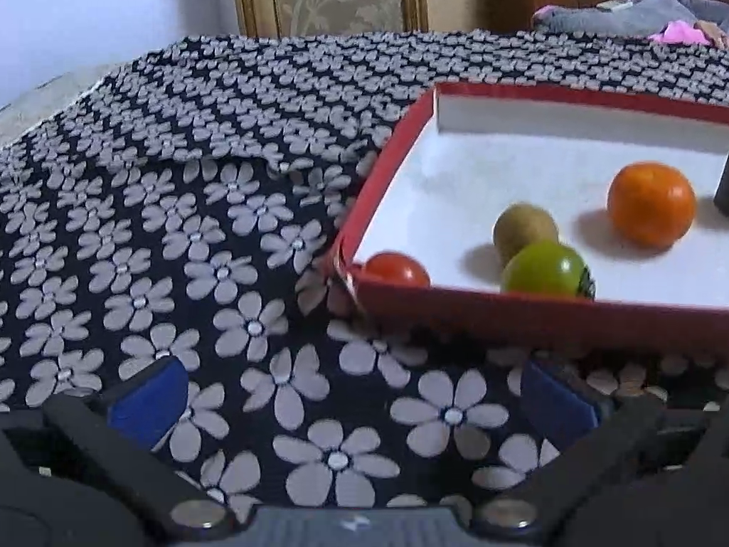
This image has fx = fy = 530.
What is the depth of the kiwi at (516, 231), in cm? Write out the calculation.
Physical span ≈ 2.7 cm
Opposite edges: (494, 242), (551, 215)
Span in pixels = √((551 - 494)² + (242 - 215)²) = 63 px
Depth = focal length · physical span / span in pixels = 530 · 2.7 / 63 = 22.7 cm
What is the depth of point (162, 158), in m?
0.34
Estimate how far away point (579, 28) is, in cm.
106.2
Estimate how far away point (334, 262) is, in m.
0.19
